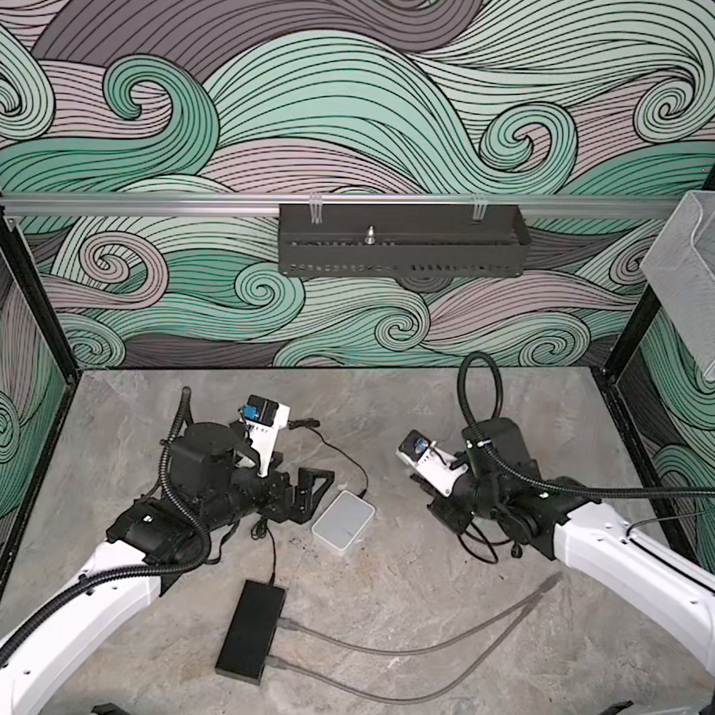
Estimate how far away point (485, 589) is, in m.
0.926
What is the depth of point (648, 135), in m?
0.911
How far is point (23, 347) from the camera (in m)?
1.104
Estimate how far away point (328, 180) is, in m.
0.975
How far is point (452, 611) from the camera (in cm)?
90.0
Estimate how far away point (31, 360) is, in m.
1.134
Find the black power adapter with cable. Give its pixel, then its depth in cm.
(259, 530), 98.5 cm
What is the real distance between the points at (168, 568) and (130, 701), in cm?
38.7
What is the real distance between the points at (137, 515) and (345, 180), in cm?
67.7
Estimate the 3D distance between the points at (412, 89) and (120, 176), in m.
0.494
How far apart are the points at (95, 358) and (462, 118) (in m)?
0.882
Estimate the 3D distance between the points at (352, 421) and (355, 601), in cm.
38.1
